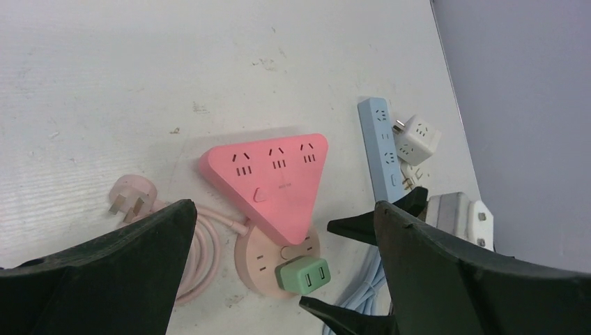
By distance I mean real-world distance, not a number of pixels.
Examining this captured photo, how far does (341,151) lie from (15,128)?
0.37 meters

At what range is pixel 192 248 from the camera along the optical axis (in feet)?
1.02

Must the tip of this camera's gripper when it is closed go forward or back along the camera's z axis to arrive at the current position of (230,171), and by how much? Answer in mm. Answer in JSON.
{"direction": "forward", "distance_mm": 141}

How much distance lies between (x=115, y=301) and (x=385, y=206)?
105 millimetres

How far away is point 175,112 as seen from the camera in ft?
1.06

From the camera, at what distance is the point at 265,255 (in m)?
0.33

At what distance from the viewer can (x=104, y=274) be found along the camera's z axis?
77mm

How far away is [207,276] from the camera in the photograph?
1.041ft

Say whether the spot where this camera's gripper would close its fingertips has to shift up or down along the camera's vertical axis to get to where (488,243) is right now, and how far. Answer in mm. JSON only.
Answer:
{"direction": "down", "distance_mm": 30}

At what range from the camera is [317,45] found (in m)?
0.46

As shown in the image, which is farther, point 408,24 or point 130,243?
point 408,24

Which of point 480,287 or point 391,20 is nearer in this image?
point 480,287

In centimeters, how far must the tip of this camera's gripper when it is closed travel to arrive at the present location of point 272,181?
16.6

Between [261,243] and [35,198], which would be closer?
[35,198]

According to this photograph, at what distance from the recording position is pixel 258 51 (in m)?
0.40

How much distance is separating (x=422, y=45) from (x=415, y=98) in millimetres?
144

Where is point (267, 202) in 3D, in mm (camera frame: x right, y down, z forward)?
(-26, 32, 307)

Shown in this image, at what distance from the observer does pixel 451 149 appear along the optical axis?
0.66 metres

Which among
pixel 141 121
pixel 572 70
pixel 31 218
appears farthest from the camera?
pixel 572 70

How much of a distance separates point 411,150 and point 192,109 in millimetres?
350

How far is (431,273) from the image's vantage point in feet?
0.29

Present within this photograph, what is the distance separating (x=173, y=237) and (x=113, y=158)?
0.20 m

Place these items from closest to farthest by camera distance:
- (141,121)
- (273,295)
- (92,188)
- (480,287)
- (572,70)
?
1. (480,287)
2. (92,188)
3. (141,121)
4. (273,295)
5. (572,70)

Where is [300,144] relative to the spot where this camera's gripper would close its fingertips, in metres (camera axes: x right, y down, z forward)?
(0.013, -0.047, 0.191)

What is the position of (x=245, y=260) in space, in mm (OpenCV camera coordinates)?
(-51, 95, 319)

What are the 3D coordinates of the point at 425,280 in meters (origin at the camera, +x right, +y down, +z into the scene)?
(0.040, 0.033, 0.092)

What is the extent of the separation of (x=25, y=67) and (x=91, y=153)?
0.09 m
